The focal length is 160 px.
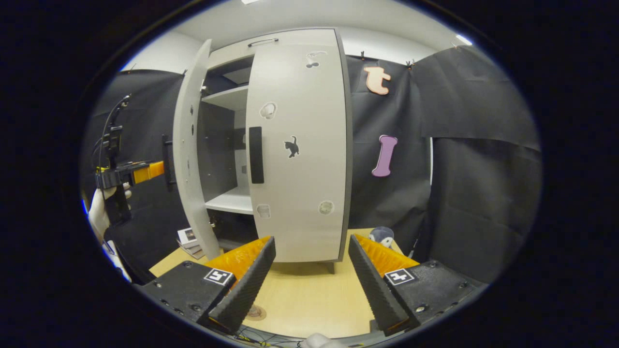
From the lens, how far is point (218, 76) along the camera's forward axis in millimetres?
433

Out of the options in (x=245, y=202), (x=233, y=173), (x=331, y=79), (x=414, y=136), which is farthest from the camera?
(x=414, y=136)

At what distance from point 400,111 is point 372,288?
1.10 metres

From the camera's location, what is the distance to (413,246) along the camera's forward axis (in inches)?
39.18

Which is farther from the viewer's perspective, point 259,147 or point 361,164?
point 361,164

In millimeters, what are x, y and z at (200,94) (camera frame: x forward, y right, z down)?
(374, -398, -345)

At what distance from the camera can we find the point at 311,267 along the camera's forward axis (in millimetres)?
574

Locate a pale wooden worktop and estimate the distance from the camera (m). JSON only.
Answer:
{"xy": [304, 295], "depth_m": 0.410}

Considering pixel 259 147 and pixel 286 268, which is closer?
pixel 259 147

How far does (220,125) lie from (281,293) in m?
0.81

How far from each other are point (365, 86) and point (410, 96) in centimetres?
34.5

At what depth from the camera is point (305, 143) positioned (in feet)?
1.22

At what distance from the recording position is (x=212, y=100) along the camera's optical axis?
1.404ft

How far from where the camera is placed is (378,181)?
94.8 centimetres

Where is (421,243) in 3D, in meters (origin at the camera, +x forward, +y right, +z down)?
(0.823, 0.828, 0.551)

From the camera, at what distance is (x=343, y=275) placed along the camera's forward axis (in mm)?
498

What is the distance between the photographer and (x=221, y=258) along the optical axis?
8.9cm

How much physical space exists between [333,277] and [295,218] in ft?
1.18

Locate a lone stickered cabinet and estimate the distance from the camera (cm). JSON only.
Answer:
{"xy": [300, 145], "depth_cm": 37.1}
